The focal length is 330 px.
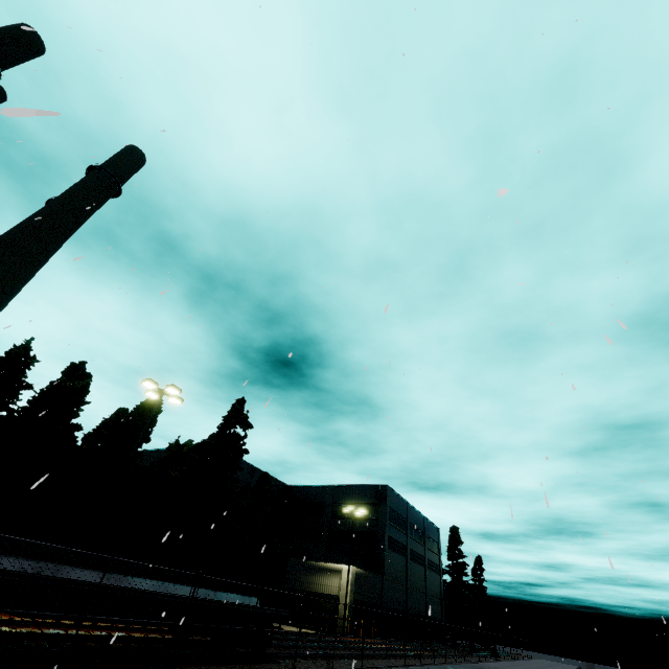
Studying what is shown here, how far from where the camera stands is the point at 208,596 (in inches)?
410

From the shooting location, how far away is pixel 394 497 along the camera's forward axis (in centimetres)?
4575

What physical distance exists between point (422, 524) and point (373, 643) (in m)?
30.4

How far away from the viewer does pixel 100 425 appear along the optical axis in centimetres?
3994

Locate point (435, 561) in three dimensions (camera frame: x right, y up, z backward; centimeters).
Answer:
(1645, -3709, -5456)

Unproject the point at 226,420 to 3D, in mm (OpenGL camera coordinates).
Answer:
(-8733, -6961, -27000)

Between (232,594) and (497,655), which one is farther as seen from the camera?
(497,655)

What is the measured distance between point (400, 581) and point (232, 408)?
108 ft

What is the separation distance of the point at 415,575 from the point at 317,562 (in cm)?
2007

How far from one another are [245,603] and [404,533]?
40902 mm

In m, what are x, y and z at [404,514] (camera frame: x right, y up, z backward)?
(9.83, -25.49, -47.28)

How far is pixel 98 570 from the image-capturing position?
828 centimetres

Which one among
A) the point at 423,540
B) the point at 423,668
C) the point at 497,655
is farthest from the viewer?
the point at 423,540

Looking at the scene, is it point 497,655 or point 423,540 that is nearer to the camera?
point 497,655

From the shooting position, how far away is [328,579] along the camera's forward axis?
3297cm

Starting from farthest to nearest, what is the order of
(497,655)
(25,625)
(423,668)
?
1. (497,655)
2. (423,668)
3. (25,625)

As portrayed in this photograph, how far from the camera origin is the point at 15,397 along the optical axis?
107 feet

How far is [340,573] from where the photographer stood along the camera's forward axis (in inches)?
1292

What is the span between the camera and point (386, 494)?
43.1 metres

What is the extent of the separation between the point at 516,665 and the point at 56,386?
50.1 m

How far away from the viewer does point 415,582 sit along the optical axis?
45.7 meters

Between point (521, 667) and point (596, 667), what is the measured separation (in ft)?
275
